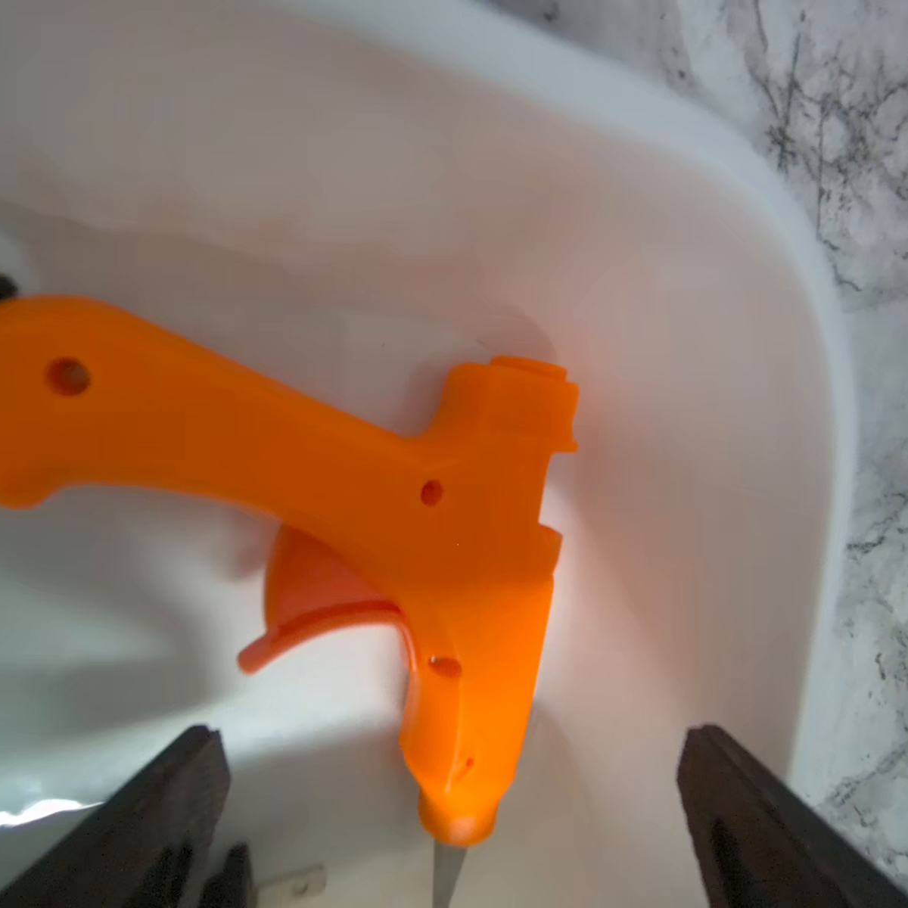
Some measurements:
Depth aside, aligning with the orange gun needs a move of 4.9 centimeters to the left and 6.6 centimeters up.
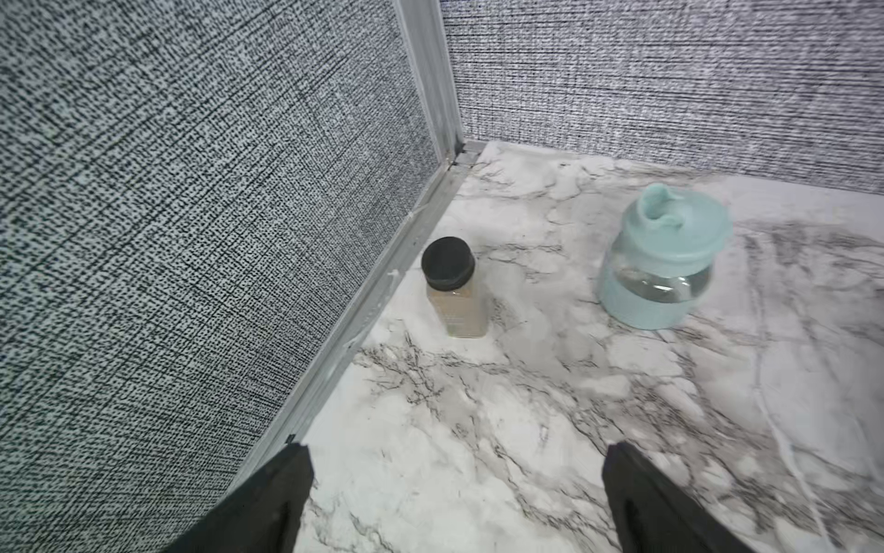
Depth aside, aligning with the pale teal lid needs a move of 15.8 centimeters to the right and 2.5 centimeters up.
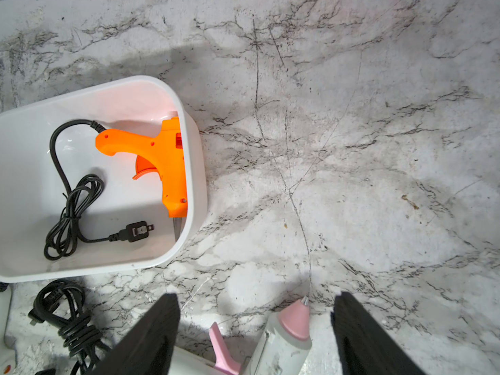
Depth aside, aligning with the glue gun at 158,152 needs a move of 10.3 centimeters to the left and 0.5 centimeters up.
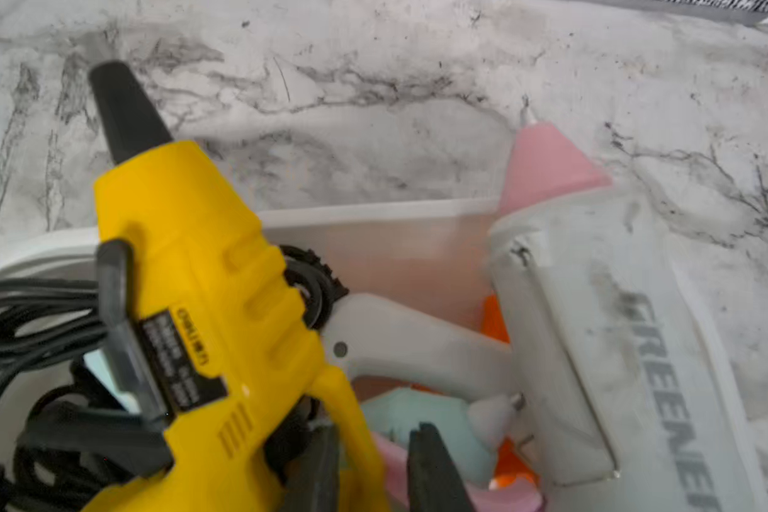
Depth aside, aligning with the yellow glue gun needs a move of 3.2 centimeters to the left and 2.8 centimeters up.
